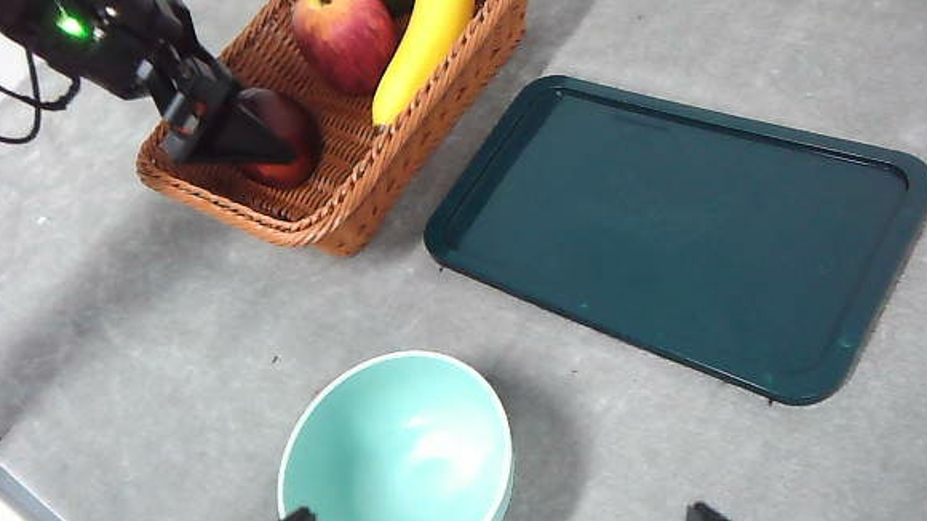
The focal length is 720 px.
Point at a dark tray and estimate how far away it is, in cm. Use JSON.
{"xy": [737, 246], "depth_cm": 40.6}
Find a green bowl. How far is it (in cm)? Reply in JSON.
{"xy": [397, 457], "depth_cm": 40.7}
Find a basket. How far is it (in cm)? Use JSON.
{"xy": [336, 210], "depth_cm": 42.4}
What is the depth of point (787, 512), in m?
0.337
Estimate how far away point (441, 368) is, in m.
0.380
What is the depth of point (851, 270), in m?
0.380
